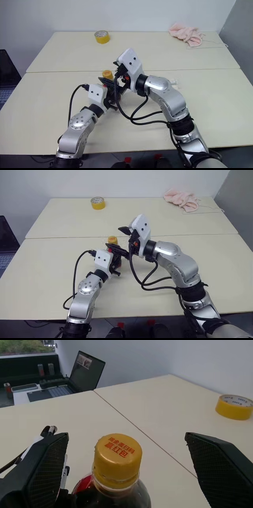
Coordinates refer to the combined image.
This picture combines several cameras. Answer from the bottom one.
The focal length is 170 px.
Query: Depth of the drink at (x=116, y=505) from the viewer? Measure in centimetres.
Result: 10.2 centimetres
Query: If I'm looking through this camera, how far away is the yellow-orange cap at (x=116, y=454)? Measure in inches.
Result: 3.6 inches
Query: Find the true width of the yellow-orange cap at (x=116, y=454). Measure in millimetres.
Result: 25 millimetres
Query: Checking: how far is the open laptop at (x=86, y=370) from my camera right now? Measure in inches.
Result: 38.1 inches
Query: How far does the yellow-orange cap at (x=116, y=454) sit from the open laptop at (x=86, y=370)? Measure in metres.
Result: 0.937 metres
